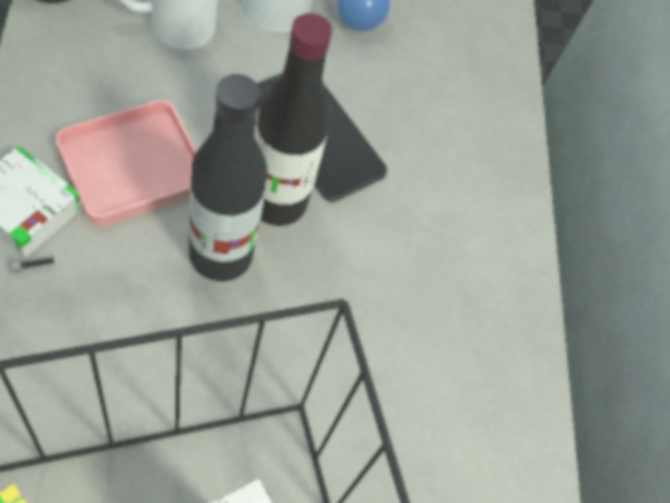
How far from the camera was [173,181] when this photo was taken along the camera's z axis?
32.07 inches

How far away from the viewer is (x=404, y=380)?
2.489ft

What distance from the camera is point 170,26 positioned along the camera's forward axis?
0.872 meters

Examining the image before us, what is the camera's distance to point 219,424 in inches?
27.71

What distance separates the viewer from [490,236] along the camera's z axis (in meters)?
0.848

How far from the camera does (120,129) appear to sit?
32.79 inches

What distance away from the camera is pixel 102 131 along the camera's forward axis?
2.717 ft

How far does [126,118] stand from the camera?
0.835 metres

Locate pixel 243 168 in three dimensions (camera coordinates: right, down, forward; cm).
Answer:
(-6.8, -6.2, 64.0)

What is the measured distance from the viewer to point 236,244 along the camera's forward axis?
28.30 inches

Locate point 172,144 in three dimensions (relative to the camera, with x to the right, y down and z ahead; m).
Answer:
(-0.159, -0.104, 0.835)
